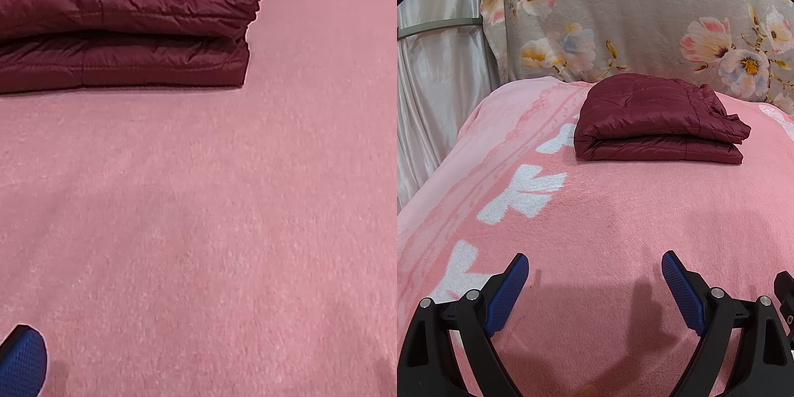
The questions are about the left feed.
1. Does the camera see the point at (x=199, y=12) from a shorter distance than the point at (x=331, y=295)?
No
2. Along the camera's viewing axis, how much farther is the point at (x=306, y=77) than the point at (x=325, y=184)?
About 2.9in
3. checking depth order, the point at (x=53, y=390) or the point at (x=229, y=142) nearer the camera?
The point at (x=53, y=390)
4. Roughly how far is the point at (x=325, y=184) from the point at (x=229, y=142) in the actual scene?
About 2.1in
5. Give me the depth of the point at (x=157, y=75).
About 10.1in
